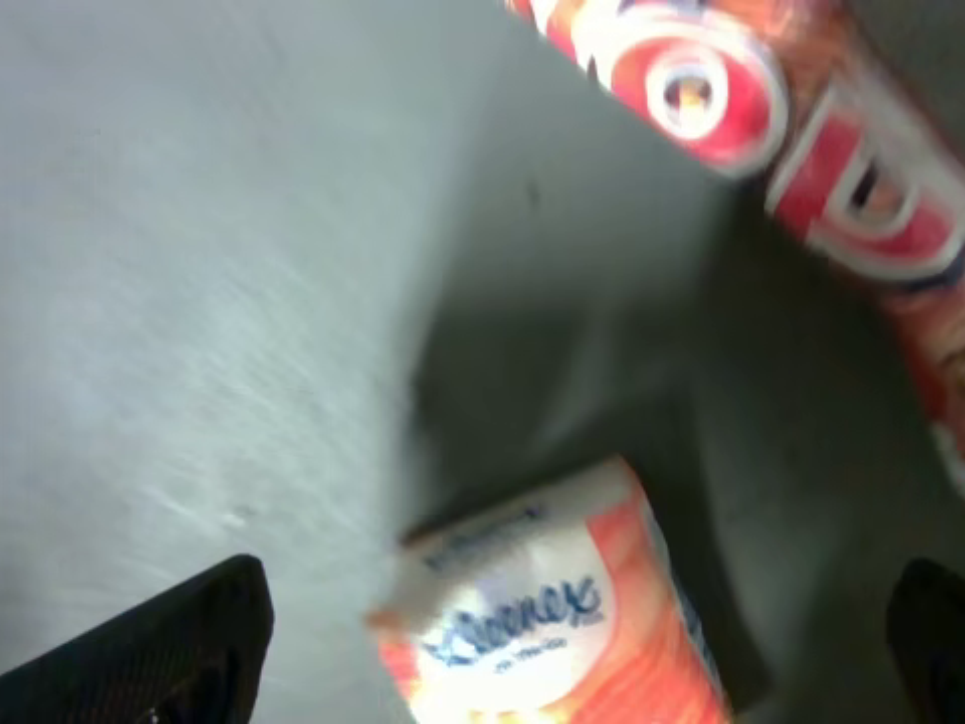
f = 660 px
How much higher or lower than the tool line is the packet at (537, 630), as seen by the wrist camera, in cm?
1.9 cm down
